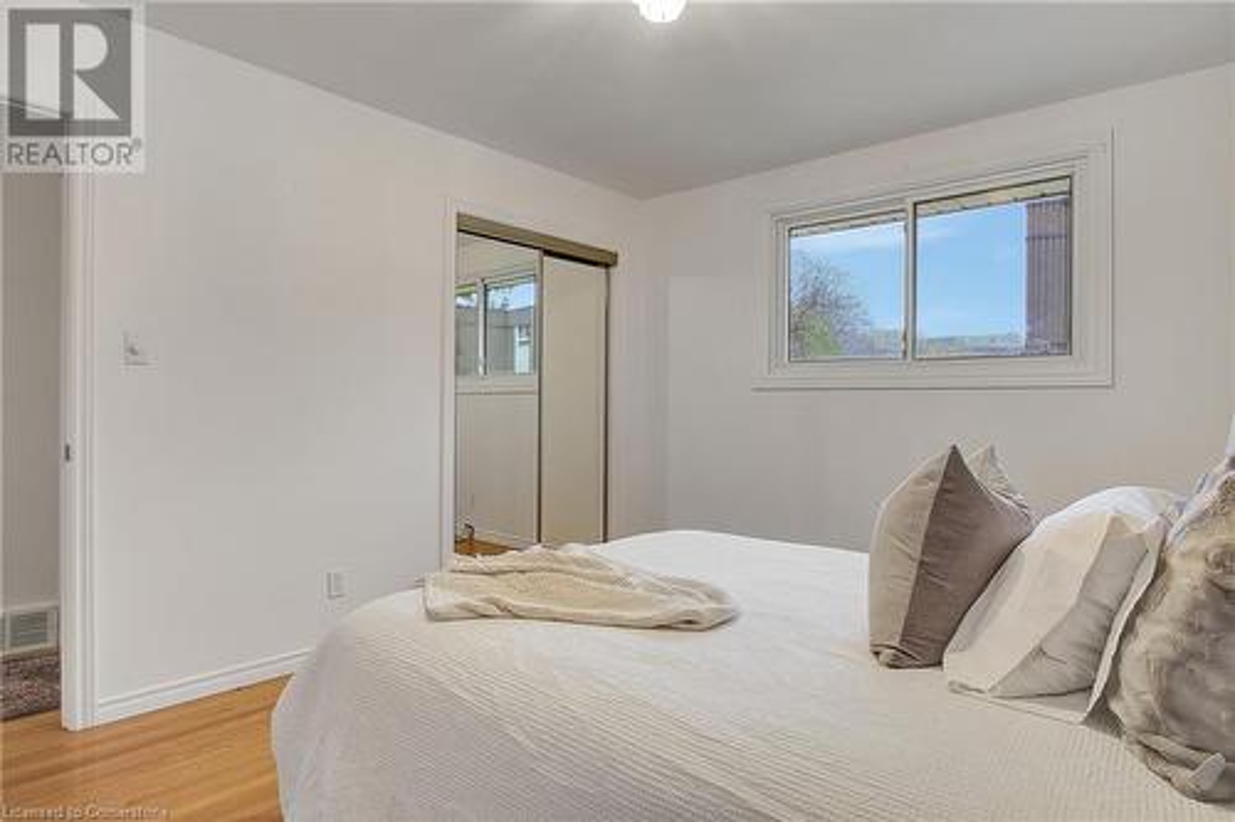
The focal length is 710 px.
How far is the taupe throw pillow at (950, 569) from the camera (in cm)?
126.2
